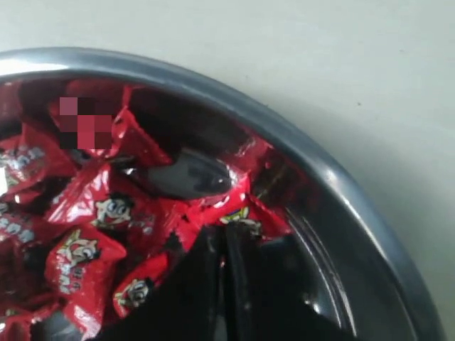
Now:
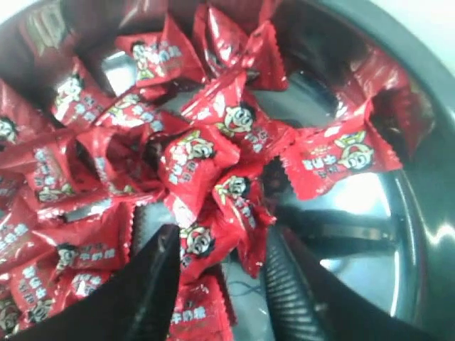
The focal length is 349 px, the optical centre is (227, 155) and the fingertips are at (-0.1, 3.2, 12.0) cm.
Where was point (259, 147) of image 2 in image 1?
[149, 230]
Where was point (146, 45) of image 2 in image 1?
[3, 153]
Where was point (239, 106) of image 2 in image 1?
[109, 198]
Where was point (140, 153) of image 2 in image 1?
[17, 269]
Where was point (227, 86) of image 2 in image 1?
[91, 181]
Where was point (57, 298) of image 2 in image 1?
out of view
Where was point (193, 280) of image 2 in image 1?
out of view
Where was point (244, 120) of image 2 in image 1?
[120, 210]
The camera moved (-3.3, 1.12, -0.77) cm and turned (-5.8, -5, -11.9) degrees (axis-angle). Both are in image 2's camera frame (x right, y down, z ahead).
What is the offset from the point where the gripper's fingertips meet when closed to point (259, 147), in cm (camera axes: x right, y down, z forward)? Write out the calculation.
Match in image 1: (149, 230)
Lens distortion: small
With the camera's turn undone = (149, 230) rotated by (5.8, 5, 11.9) degrees = (171, 179)
Shift in x = 171 - 259 = -88 px
Pixels from centre = 171 - 227 = -56 px
Depth = (focal length * move right - pixels from centre * move ahead) / shift = (349 * (-3.3) - (-56) * (-0.77)) / (-88) = (-1151.7 - 43.12) / (-88) = -1194.82 / (-88) = 13.6 cm
Right of the camera = (x - centre x) * depth / focal length = (259 - 227) * 13.6 / 349 = 1.2 cm
Down from the camera = (y - centre y) * depth / focal length = (147 - 155) * 13.6 / 349 = -0.3 cm
Offset = (right, down, depth) - fingertips = (1.2, -0.3, 13.6) - (-0.1, 3.2, 12.0) = (1.3, -3.5, 1.6) cm
Between the fingers? no
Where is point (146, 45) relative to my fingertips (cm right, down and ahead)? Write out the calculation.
Match in image 1: (3, 153)
Lens distortion: small
With the camera's turn undone = (3, 153) rotated by (5.8, 5, 11.9) degrees = (50, 77)
Shift in x = 50 - 146 = -96 px
Pixels from centre = 50 - 227 = -177 px
Depth = (focal length * move right - pixels from centre * move ahead) / shift = (349 * (-3.3) - (-177) * (-0.77)) / (-96) = (-1151.7 - 136.29) / (-96) = -1287.99 / (-96) = 13.4 cm
Right of the camera = (x - centre x) * depth / focal length = (146 - 227) * 13.4 / 349 = -3.1 cm
Down from the camera = (y - centre y) * depth / focal length = (45 - 155) * 13.4 / 349 = -4.2 cm
Offset = (right, down, depth) - fingertips = (-3.1, -4.2, 13.4) - (-0.1, 3.2, 12.0) = (-3.0, -7.4, 1.4) cm
Between the fingers? no
